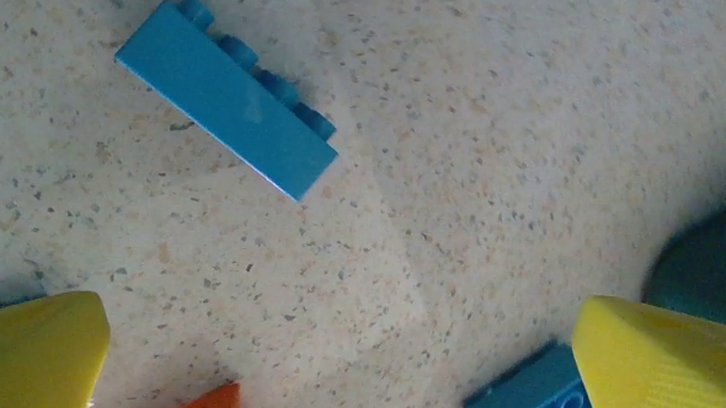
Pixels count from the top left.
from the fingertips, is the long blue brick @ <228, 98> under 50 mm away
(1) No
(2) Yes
1

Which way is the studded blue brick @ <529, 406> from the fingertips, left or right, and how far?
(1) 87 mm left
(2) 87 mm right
2

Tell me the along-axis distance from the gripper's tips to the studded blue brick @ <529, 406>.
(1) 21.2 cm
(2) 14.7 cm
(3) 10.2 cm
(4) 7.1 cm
4

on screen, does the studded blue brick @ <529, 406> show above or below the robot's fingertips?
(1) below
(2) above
1

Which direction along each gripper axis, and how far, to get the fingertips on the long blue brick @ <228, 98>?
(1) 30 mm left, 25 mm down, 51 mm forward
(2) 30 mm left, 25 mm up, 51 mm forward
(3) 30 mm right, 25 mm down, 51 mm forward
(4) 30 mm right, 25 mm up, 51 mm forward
2

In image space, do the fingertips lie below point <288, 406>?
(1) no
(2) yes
1

